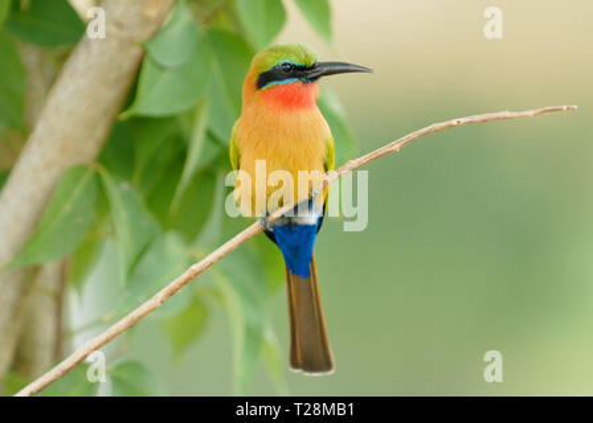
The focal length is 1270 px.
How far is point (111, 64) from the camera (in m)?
0.807
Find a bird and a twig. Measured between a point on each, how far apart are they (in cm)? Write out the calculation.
Bird: pixel (290, 152), depth ≈ 67.7 cm
Twig: pixel (250, 233), depth ≈ 60.5 cm
Gap in the image plane ≈ 4.6 cm
Depth gap = 67.7 - 60.5 = 7.2 cm
Total distance = sqrt(gap in the image plane^2 + depth gap^2) = sqrt(4.6^2 + 7.2^2) = 8.5 cm
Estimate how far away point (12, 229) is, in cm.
82.5
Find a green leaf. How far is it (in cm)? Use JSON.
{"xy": [242, 312], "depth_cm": 81.2}
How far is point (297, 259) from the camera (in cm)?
74.4
